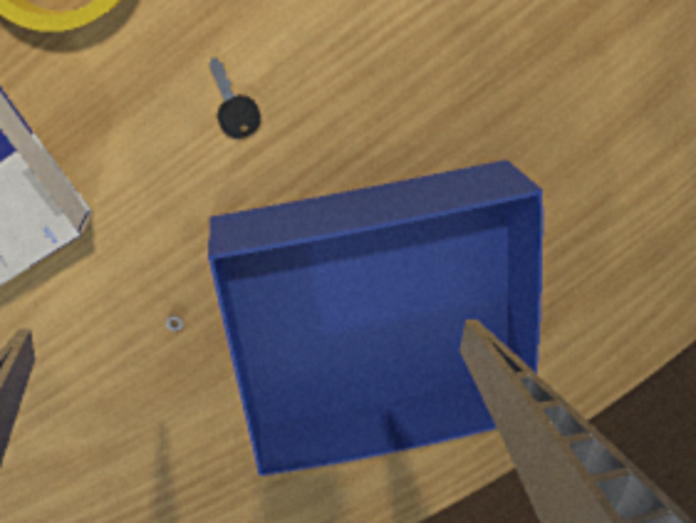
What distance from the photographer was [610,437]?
5.232 ft

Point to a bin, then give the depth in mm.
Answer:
[375, 311], 427 mm

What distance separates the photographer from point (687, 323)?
0.49 meters

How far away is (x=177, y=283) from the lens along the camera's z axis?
0.40 m

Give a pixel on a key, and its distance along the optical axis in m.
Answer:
(234,107), 0.351 m

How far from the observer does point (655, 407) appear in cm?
158.2
